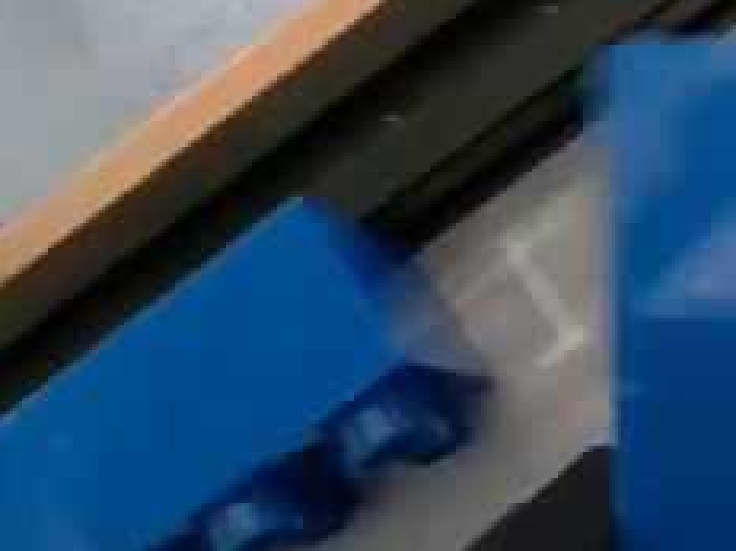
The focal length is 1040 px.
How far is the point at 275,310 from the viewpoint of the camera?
3.93 inches

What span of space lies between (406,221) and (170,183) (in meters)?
0.027

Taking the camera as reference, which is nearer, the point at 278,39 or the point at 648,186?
the point at 648,186

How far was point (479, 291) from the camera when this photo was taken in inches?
5.08

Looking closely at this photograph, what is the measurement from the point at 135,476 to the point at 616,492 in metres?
0.045

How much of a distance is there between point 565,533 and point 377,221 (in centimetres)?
5.4

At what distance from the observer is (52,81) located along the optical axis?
123.1 cm

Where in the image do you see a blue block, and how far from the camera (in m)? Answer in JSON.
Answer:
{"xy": [728, 390], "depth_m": 0.081}

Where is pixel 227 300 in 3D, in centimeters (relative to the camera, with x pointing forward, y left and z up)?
(10.2, 1.2, -0.2)

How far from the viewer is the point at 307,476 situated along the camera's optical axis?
10.5 cm

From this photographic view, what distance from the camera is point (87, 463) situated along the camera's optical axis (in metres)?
0.104

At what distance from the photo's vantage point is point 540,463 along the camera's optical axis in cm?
12.1

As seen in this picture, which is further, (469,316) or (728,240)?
(469,316)

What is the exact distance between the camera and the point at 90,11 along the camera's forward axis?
122.7cm

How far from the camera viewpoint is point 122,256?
13.3cm

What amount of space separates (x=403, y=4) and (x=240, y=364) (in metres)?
0.046

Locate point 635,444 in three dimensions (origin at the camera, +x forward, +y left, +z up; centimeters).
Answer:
(8.3, -2.2, -1.4)

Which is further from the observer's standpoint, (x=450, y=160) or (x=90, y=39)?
(x=90, y=39)
